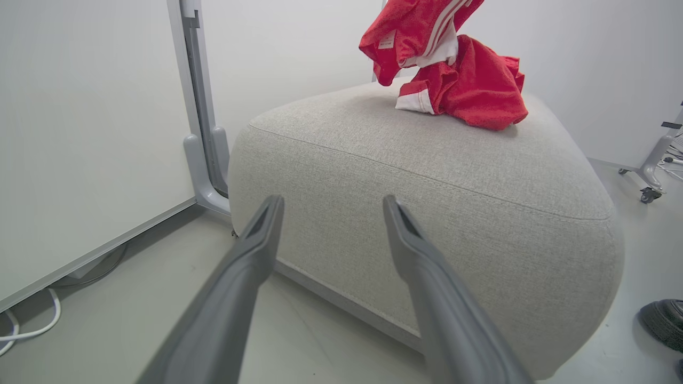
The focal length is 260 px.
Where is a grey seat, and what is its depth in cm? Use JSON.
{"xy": [427, 175], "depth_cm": 29.4}
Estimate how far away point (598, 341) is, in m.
0.468
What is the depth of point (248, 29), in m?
0.668
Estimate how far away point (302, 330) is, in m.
0.468
